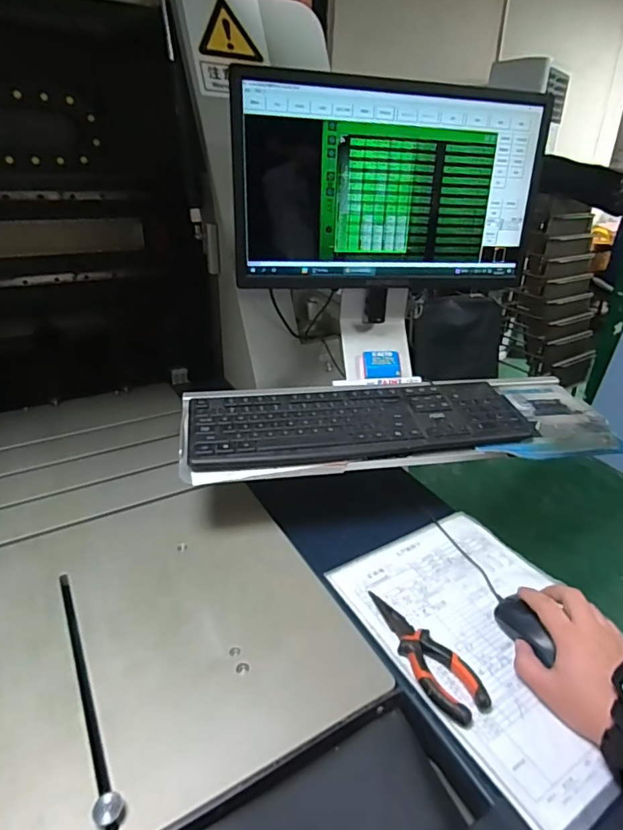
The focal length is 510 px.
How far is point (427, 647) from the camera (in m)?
0.489
